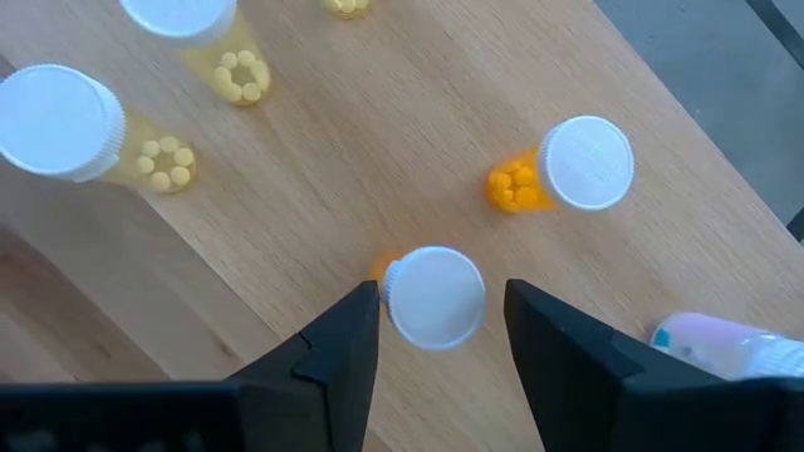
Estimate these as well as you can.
sideways offset the white cap at pixel (63, 117) vs gripper
A rough figure will do. Say it as you would aloud. Ninety-three millimetres left.
Give the end-effector-frame move to the white-capped yellow bottle at pixel (202, 25), all three parts. A rough figure will do. Say it as you would aloud. Sixty-two millimetres left, sixty-seven millimetres up, fourteen millimetres forward.
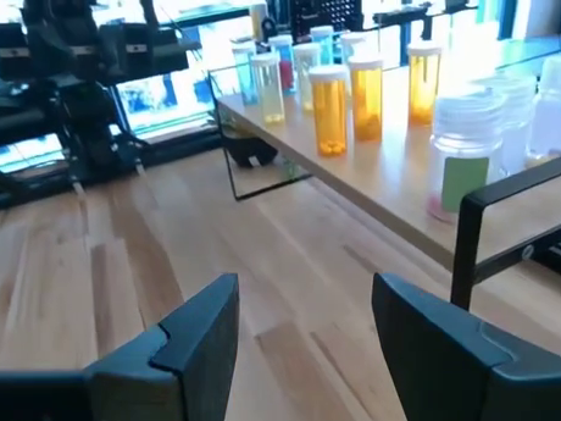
sideways offset the white cap at pixel (322, 73) vs gripper
A rough figure will do. Say it as you would aloud. Twenty-one millimetres right.
Give the end-effector-frame move to the yellow bottle at pixel (366, 66), all three parts. A rough figure will do. Say it as you would aloud. Fifty-four millimetres right, fifty-nine millimetres up, two hundred five millimetres forward.
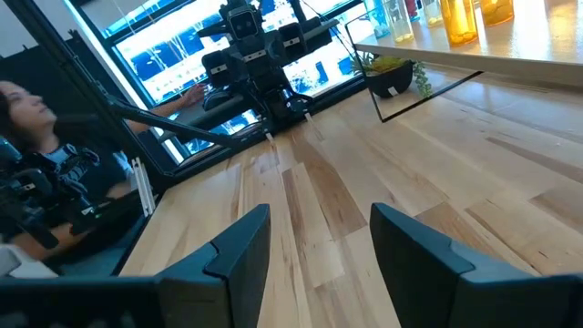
sideways offset the bottle at pixel (458, 14) vs gripper
A rough figure will do. Say it as you would aloud. One hundred nineteen millimetres right.
